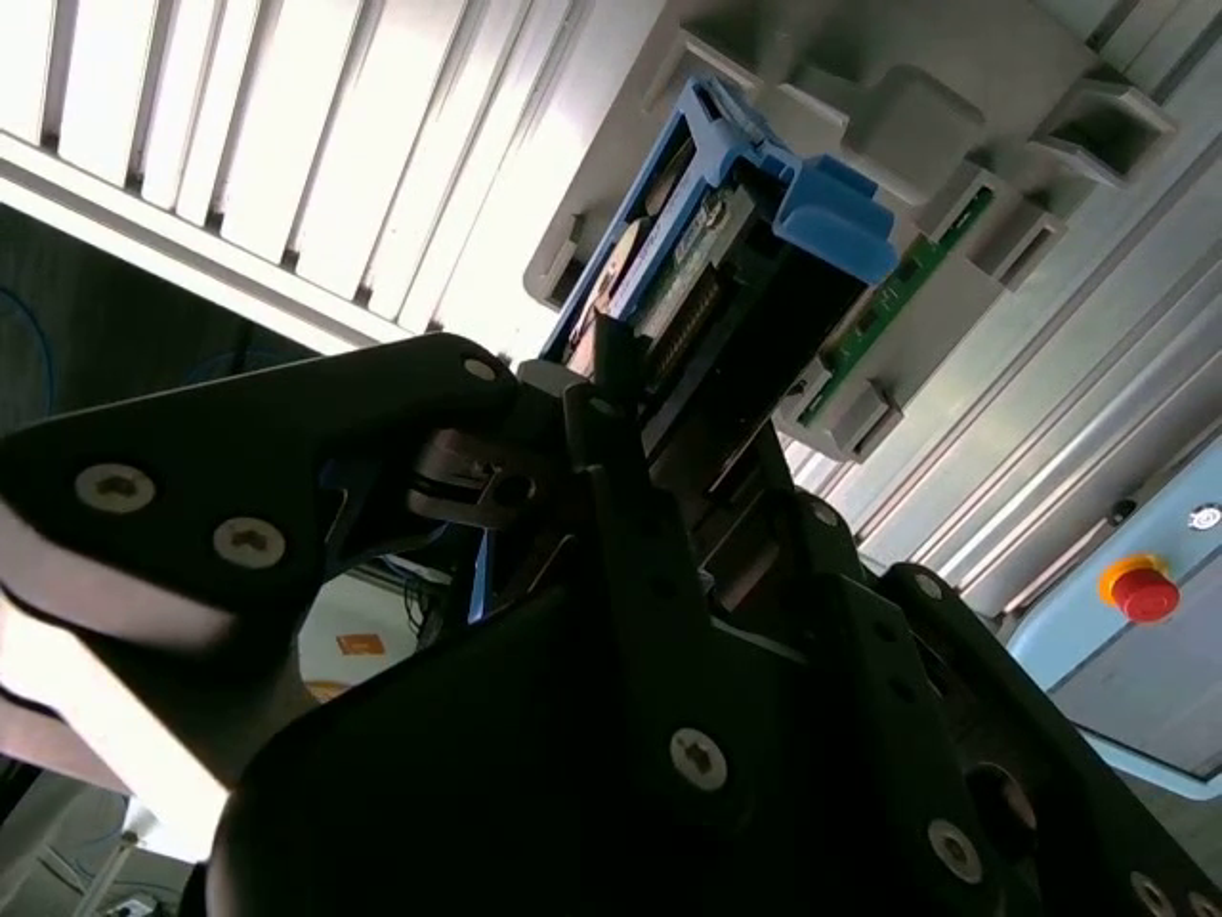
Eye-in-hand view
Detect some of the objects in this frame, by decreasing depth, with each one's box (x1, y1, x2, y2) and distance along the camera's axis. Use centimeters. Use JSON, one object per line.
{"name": "light blue control panel", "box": [1008, 439, 1222, 799], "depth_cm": 47.1}
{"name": "red emergency stop button", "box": [1111, 567, 1180, 625], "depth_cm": 39.7}
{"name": "green circuit board", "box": [798, 187, 993, 426], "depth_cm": 34.4}

